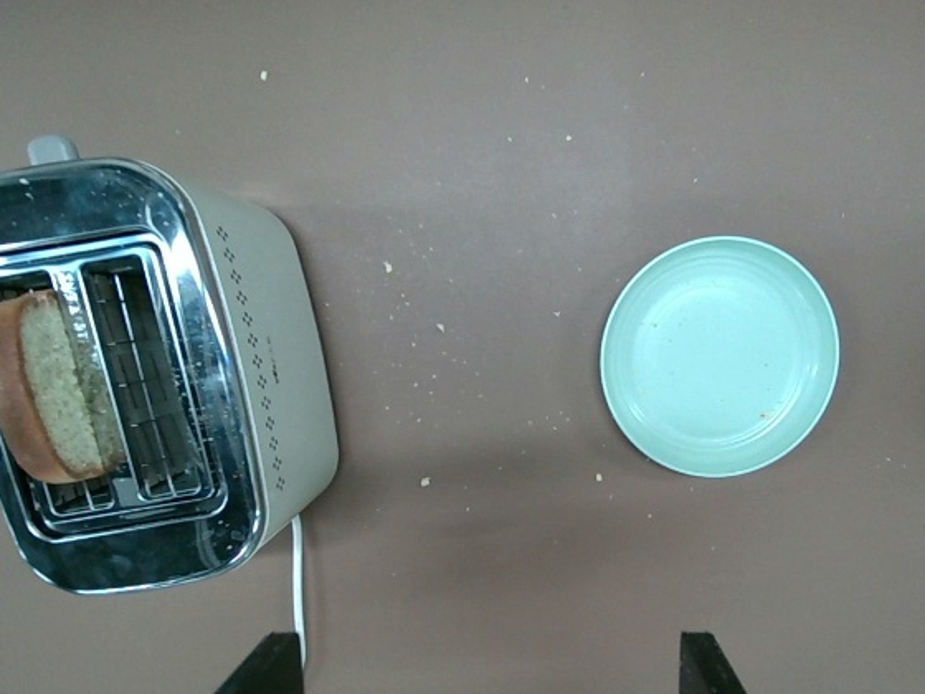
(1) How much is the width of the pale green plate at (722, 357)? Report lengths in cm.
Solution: 20.0 cm wide.
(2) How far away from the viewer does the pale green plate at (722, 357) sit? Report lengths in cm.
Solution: Approximately 54.4 cm.
